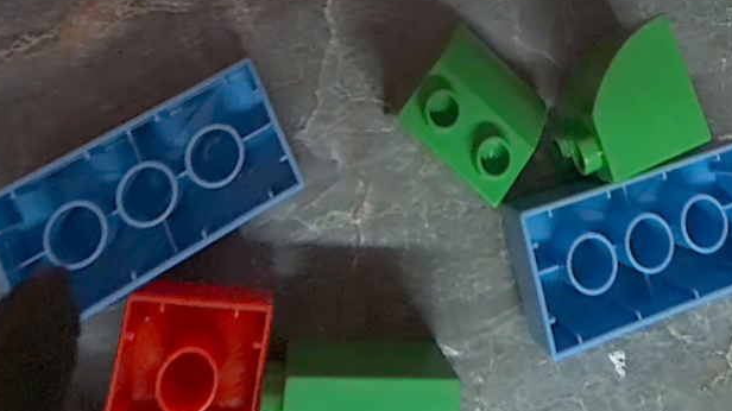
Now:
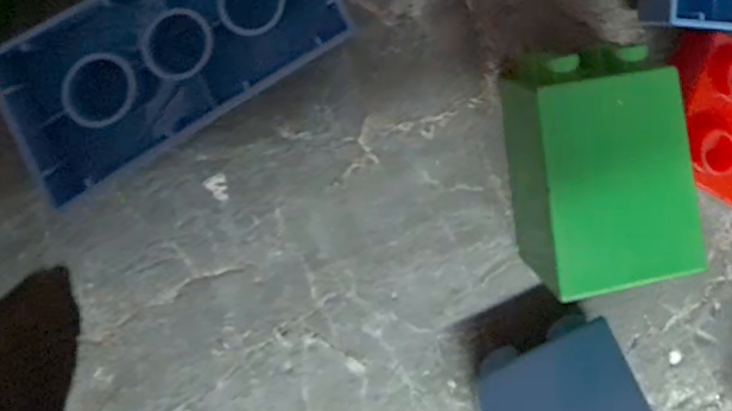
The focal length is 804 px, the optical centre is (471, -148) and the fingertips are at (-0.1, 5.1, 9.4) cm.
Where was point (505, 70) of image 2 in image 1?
out of view
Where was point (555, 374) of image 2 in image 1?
out of view
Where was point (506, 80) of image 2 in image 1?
out of view
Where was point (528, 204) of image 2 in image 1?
out of view
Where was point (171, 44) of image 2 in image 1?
[644, 242]
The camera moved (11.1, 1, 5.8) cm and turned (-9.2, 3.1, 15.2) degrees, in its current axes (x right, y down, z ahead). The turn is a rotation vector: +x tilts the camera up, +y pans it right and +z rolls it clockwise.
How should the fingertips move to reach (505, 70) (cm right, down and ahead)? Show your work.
Same point in image 1: out of view, so can't triangulate
Estimated depth ≈ 19.5 cm
Right of the camera ≈ 0.8 cm
Down from the camera ≈ 4.9 cm
Offset = (right, down, depth) - fingertips = (0.8, 4.9, 19.5) - (-0.1, 5.1, 9.4) = (0.9, -0.2, 10.1) cm
Is that point where the fingertips would close? no
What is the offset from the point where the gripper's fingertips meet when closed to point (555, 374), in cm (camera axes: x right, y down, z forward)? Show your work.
Same point in image 1: out of view, so can't triangulate
Estimated depth ≈ 17.0 cm
Right of the camera ≈ 1.8 cm
Down from the camera ≈ 10.3 cm
Offset = (right, down, depth) - fingertips = (1.8, 10.3, 17.0) - (-0.1, 5.1, 9.4) = (1.9, 5.2, 7.6) cm
Is that point where the fingertips would close? no
